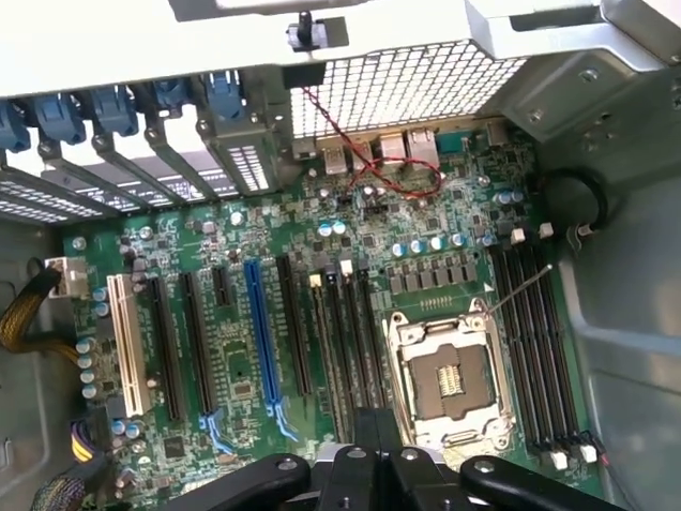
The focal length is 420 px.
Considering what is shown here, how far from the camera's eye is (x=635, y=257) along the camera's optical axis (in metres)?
0.229

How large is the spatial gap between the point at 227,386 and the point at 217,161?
147 mm

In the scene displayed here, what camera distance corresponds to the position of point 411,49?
0.555ft

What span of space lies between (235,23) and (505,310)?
0.778ft

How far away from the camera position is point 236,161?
0.664ft

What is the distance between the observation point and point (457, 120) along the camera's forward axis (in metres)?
0.260

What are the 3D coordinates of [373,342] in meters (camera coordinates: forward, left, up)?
(0.273, -0.021, -0.056)

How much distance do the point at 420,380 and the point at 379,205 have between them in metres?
0.118

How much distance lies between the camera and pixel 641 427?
24.1 cm

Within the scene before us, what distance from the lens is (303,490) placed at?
89mm

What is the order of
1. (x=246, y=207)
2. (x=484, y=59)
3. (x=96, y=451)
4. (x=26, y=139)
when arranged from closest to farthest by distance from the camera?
(x=26, y=139), (x=484, y=59), (x=96, y=451), (x=246, y=207)

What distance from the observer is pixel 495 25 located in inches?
6.07

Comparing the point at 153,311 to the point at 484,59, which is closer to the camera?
the point at 484,59

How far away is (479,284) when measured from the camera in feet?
0.941

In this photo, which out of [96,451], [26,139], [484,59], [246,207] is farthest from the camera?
[246,207]

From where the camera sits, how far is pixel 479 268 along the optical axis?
0.944 feet

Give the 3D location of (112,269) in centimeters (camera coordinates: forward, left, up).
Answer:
(26.7, 14.5, -0.9)

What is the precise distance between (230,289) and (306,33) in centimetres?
17.5

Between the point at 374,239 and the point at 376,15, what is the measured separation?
16.3 cm

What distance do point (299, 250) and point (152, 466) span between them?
165 millimetres

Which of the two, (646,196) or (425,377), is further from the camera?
(425,377)

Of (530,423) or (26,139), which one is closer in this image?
(26,139)

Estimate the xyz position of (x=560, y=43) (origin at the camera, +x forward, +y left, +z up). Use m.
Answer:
(0.157, -0.082, 0.079)
